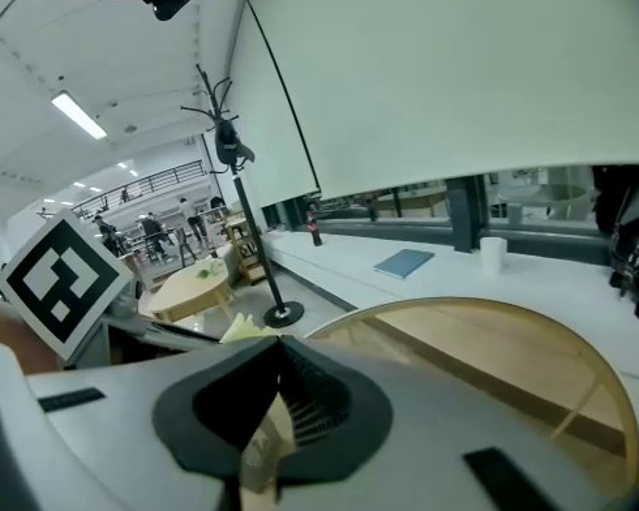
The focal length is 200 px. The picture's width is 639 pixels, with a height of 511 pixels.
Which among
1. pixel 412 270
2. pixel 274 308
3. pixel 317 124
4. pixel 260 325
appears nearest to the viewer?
pixel 412 270

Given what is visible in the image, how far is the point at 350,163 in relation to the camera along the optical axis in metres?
0.96

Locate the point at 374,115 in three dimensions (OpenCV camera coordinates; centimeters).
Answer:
(25.0, -57.1, 70.9)

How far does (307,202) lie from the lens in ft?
6.89

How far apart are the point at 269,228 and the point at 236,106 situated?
5.766 feet

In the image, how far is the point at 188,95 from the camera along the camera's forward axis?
2.10 m

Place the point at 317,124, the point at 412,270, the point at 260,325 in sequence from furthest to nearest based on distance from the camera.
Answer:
the point at 260,325
the point at 317,124
the point at 412,270

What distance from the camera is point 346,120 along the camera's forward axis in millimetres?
838

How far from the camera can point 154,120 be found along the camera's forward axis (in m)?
2.19

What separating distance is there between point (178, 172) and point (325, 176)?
3938 millimetres

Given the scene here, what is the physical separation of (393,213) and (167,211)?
4.22 metres

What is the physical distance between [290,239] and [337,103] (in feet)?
4.21

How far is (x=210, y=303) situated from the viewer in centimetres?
95.8

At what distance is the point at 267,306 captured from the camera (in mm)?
1523

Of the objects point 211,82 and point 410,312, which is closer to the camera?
point 410,312

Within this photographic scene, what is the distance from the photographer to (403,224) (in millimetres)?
1088

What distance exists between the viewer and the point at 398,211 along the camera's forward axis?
6.105ft

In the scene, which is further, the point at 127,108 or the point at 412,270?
the point at 127,108

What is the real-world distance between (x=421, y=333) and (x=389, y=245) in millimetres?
644

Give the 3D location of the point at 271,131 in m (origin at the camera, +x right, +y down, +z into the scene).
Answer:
(-0.379, -1.076, 1.475)

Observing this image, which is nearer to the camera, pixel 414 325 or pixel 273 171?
pixel 414 325

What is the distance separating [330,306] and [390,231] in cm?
62.9

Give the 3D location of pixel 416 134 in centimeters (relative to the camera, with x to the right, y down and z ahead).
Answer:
(36.3, -42.0, 62.0)
